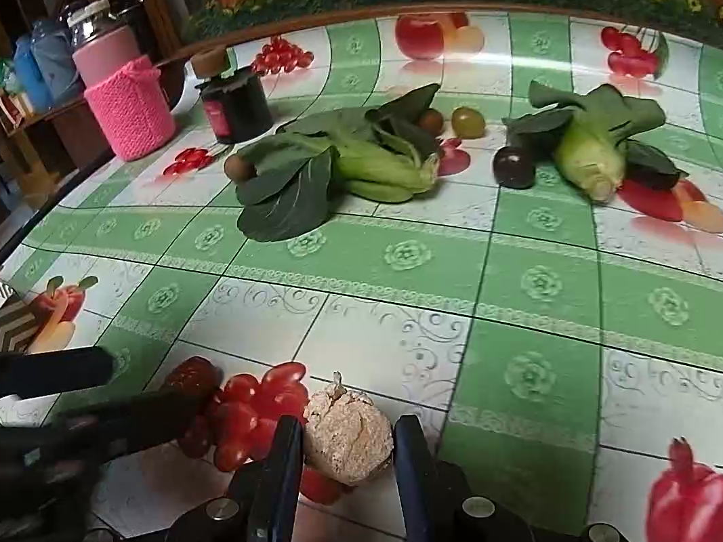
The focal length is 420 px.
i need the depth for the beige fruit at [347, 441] Roughly 11.5 centimeters from the viewpoint.
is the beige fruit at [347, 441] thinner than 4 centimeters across Yes
